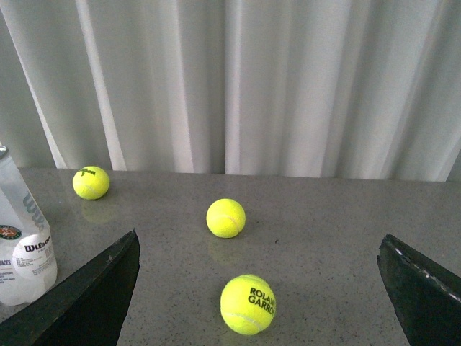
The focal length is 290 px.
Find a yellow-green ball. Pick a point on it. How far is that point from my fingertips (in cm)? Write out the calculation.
Where the fingertips would meet: pixel (253, 241), depth ≈ 10.0 cm
Yellow-green ball: pixel (248, 305), depth ≈ 31.9 cm
Forward = object depth - fingertip depth = 31.9 - 10.0 = 21.9 cm
Right of the fingertips ≈ 1.2 cm
Down from the fingertips ≈ 12.2 cm
Straight-line distance = √(forward² + right² + down²) = √(21.9² + 1.2² + 12.2²) = 25.1 cm
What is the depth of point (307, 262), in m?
0.460
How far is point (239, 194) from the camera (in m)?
0.631
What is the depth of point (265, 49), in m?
0.566
